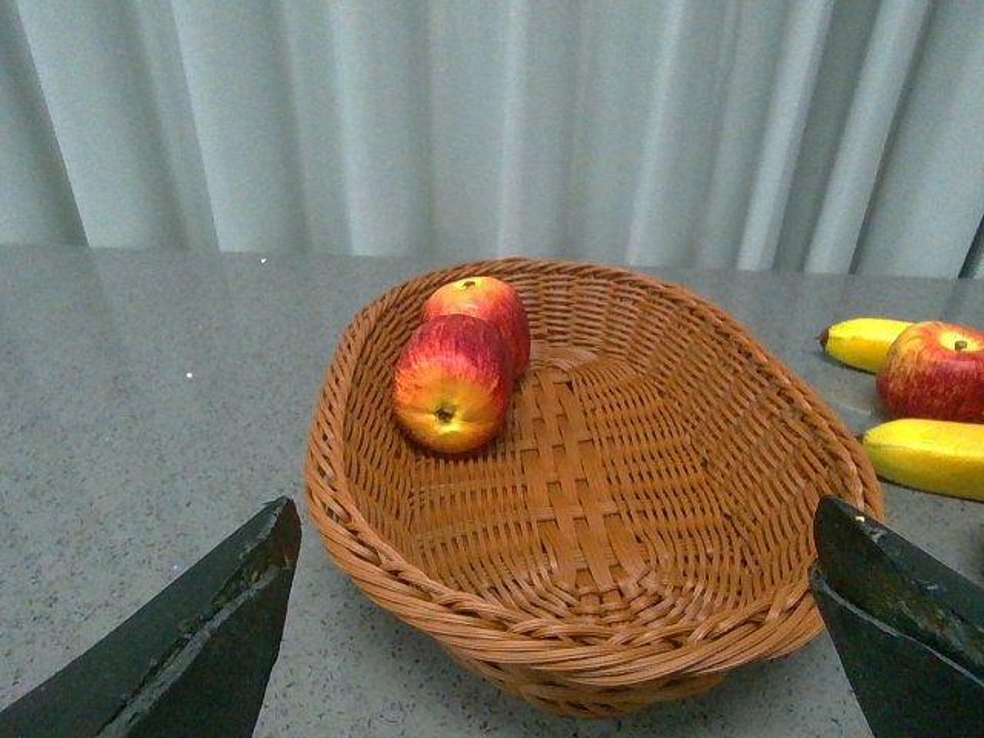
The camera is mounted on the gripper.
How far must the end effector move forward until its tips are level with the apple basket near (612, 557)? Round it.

0.12m.

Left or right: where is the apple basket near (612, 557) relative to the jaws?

Right.

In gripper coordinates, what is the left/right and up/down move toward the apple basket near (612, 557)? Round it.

Right: 0.05m and down: 0.14m.

